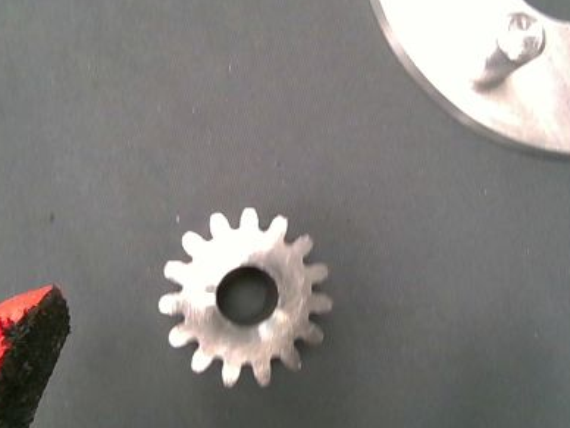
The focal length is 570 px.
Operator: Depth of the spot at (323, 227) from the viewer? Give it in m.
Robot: 0.166 m
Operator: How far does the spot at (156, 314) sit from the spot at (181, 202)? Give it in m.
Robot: 0.031 m
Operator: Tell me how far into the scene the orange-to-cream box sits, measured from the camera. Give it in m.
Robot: no orange-to-cream box visible
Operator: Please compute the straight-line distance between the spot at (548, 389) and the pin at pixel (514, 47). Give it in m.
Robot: 0.100 m
